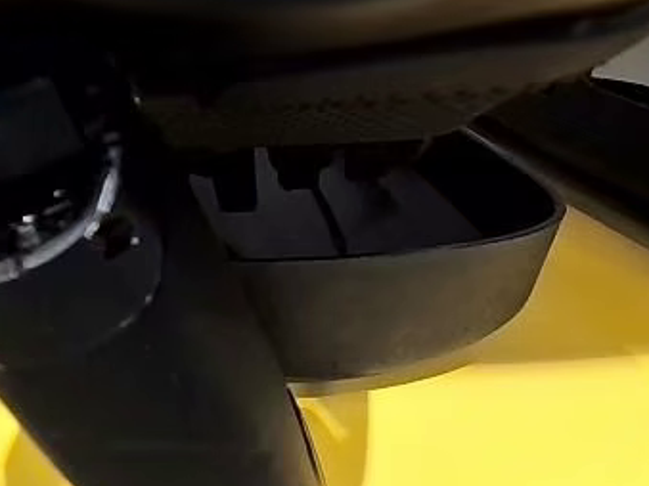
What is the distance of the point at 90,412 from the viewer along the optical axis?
0.179 feet

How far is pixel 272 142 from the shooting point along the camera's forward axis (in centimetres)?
7.4

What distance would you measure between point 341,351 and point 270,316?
15mm

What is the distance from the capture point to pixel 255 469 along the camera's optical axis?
65 millimetres

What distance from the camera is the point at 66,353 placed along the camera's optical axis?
51 millimetres

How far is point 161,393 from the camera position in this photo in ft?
0.186

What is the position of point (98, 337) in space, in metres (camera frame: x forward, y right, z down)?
(0.052, -0.021, 0.009)

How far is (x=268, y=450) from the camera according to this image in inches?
2.60

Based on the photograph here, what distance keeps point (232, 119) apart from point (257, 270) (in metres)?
0.032

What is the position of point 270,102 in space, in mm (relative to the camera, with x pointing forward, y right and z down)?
(63, -6, -15)

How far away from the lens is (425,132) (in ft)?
0.250

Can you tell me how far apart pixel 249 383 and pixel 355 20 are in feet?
0.125

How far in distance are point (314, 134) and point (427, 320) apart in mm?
47

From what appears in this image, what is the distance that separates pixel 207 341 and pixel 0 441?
96 mm

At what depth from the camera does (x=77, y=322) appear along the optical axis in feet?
0.167

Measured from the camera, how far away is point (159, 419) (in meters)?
0.058

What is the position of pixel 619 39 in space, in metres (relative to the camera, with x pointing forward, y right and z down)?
(0.062, 0.028, -0.019)
